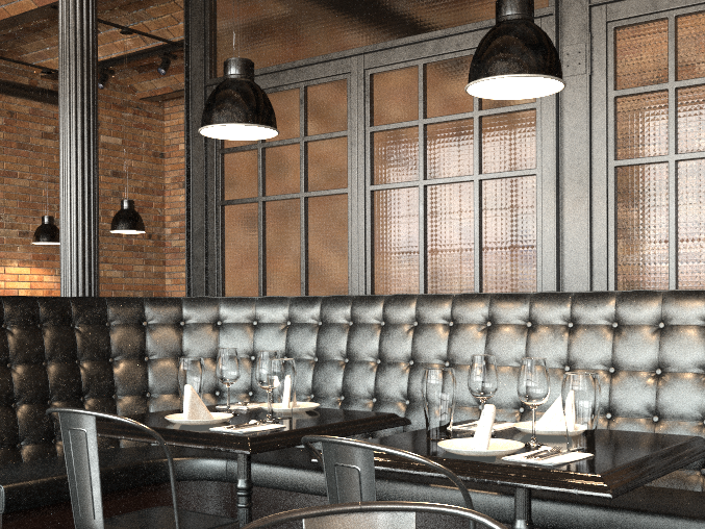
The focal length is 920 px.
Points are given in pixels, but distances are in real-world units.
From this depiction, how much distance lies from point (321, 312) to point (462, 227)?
2.62ft

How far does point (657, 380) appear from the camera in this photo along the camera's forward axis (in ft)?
11.1

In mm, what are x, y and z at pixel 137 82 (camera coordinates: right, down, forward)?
(-2331, -1970, 10186)

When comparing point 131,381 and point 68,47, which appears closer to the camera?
point 131,381

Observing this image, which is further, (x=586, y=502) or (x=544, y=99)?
(x=544, y=99)

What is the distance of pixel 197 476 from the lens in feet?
13.0

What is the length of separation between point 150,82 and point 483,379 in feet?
26.7

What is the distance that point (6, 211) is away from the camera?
355 inches

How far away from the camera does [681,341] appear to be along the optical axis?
334 cm

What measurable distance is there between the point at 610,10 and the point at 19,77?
22.4ft

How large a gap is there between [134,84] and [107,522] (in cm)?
794

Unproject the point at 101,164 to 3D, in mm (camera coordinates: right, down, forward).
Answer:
(-2679, -1068, 9958)

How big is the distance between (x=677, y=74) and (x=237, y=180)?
2.53 meters

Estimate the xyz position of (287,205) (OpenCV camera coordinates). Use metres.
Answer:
(-0.36, -0.32, 5.14)

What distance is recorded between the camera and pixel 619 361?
347 centimetres

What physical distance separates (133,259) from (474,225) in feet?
21.5

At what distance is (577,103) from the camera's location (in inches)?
163

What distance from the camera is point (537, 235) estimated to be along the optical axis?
421cm

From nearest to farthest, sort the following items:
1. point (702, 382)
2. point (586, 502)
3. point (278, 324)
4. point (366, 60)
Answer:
point (586, 502), point (702, 382), point (278, 324), point (366, 60)

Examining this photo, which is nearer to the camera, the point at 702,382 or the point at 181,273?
the point at 702,382

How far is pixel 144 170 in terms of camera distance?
10426 millimetres

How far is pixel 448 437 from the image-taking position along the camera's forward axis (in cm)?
268

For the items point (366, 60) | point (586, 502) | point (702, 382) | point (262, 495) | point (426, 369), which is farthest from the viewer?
point (366, 60)
